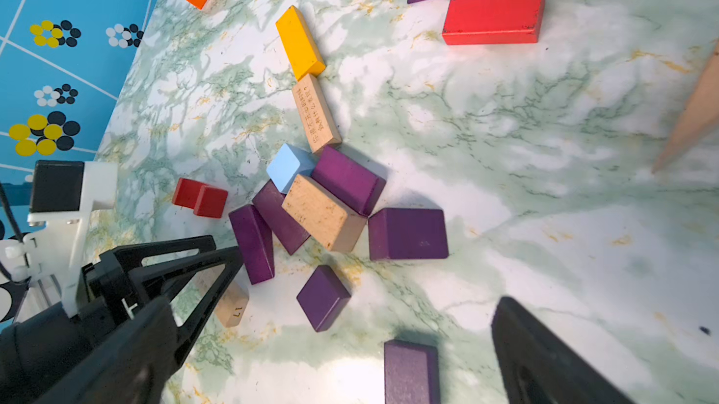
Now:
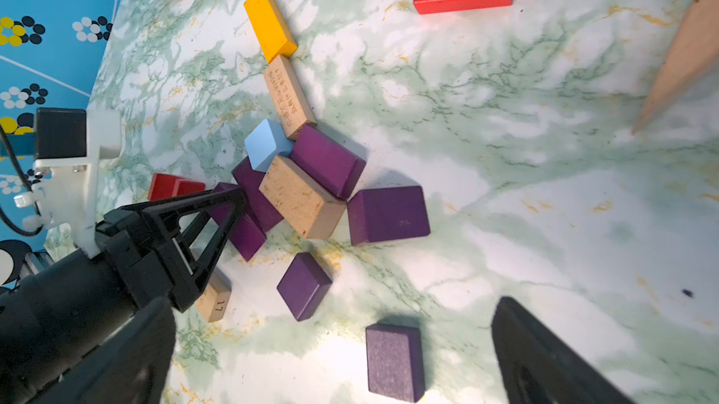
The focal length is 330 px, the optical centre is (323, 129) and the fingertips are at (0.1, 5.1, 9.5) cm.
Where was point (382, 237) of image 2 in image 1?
[402, 255]
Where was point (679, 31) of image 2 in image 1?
[700, 80]
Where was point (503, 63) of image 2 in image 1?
[528, 96]
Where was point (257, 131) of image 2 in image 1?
[281, 149]
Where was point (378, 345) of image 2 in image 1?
[396, 360]
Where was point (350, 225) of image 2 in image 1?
[370, 241]
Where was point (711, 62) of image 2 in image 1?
out of view
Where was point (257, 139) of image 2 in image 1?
[279, 160]
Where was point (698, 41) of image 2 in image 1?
[718, 91]
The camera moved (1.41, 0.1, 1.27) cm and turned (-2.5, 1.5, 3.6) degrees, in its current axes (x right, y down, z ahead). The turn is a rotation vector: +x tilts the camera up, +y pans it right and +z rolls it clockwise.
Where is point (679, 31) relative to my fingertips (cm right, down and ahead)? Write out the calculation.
In image 1: (700, 80)
Lens distortion: small, but non-square pixels can throw off triangulation
Estimated depth ≈ 13.4 cm
Right of the camera ≈ 14.5 cm
Down from the camera ≈ -3.7 cm
From the fingertips = (right, down, depth) − fingertips = (14.5, -3.7, 13.4) − (0.1, 5.1, 9.5) = (14.4, -8.8, 3.9) cm
Would the fingertips close on that exact spot? no
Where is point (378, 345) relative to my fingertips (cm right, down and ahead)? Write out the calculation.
In image 1: (396, 360)
Lens distortion: small
Without the rotation = (396, 360) rotated by (2.5, -1.5, -3.6) degrees = (398, 333)
Disparity in x = 398 − 378 = 20 px
Pixels from centre = 398 − 323 = 75 px
Depth = (focal length × move right − pixels from centre × move ahead) / disparity = (330 × 1.41 − 75 × 1.27) / 20 = (465.3 − 95.25) / 20 = 370.05 / 20 = 18.5 cm
Right of the camera ≈ 3.0 cm
Down from the camera ≈ 11.4 cm
From the fingertips = (right, down, depth) − fingertips = (3.0, 11.4, 18.5) − (0.1, 5.1, 9.5) = (2.9, 6.3, 9.0) cm
Would the fingertips close on that exact spot? no
